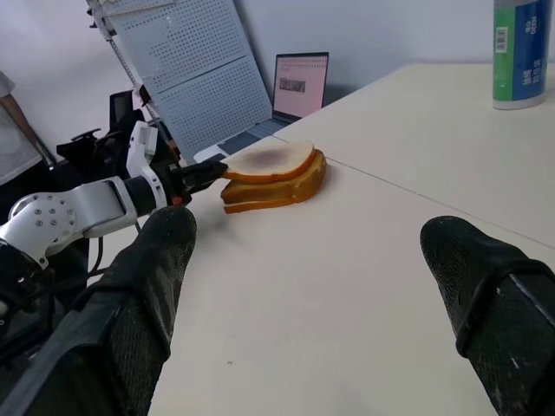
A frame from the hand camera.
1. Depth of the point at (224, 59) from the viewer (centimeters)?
144.3 cm
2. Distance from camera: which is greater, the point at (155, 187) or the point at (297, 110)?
The point at (297, 110)
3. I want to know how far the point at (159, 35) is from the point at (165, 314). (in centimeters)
149.5 cm
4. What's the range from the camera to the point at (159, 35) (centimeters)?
132.8 cm
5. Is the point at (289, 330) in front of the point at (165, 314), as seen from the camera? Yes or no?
No
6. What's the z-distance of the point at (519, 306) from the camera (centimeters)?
6.3 cm
